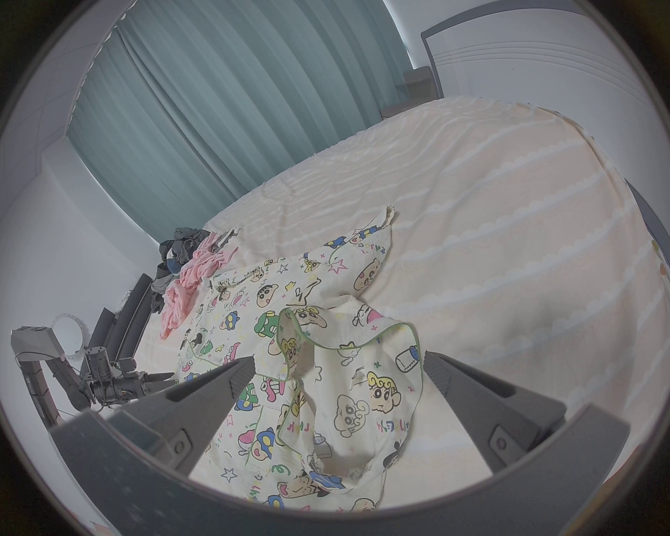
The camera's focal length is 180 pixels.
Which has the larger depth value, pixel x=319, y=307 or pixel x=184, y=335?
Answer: Pixel x=184, y=335
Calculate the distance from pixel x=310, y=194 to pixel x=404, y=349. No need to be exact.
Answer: 22 in
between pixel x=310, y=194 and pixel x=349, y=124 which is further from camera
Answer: Pixel x=349, y=124
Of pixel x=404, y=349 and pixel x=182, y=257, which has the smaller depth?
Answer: Pixel x=404, y=349
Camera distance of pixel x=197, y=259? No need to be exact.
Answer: 24 in
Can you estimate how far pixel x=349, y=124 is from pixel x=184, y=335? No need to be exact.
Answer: 60 in
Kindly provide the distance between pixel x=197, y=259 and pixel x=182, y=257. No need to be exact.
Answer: 5 in
